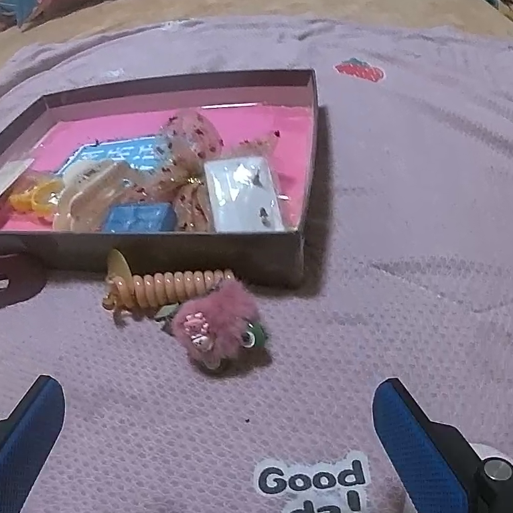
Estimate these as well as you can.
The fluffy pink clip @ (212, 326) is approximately 1.5 inches in width.
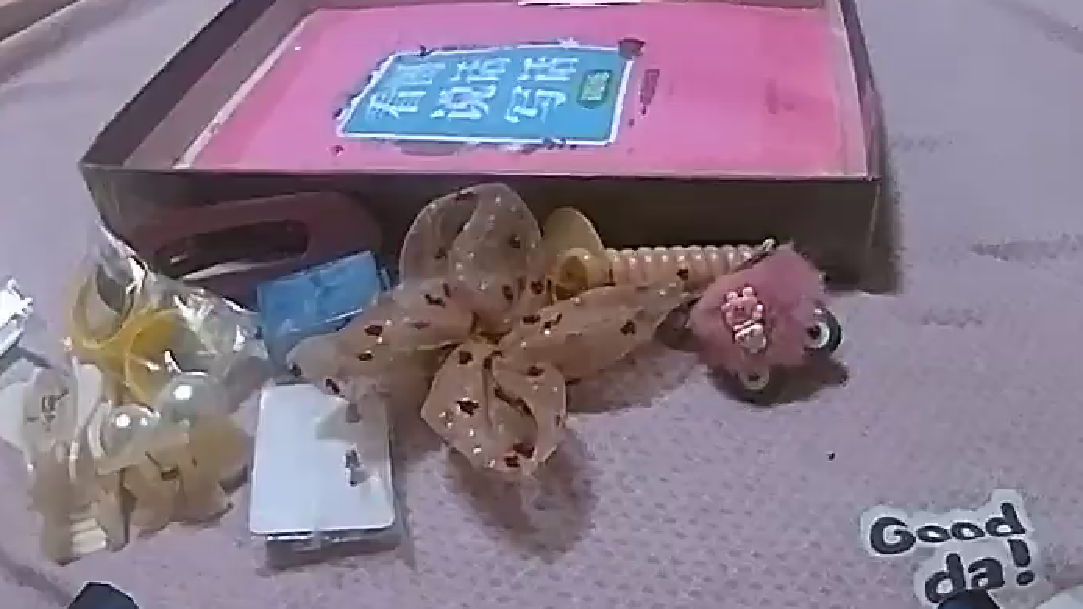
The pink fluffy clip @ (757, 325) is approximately 1.6 inches in width.
